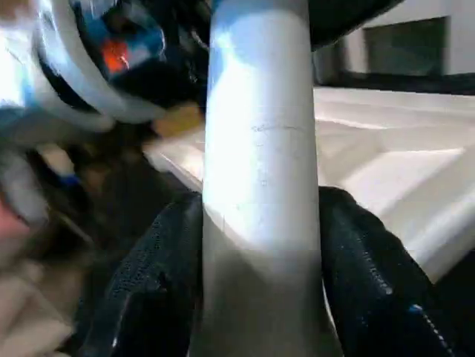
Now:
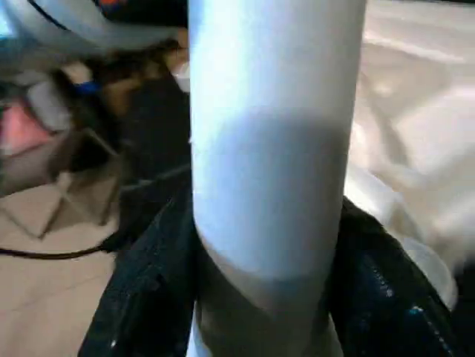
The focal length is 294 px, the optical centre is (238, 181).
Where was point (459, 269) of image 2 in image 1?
hidden
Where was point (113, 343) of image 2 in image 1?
on the gripper
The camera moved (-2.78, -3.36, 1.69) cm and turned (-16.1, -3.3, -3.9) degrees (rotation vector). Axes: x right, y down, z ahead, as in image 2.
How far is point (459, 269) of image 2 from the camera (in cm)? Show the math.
Match in image 1: hidden, so can't triangulate
Depth ≈ 25.0 cm
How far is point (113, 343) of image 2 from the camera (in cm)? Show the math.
Match in image 1: it moves with the camera, so can't triangulate
Depth ≈ 5.4 cm
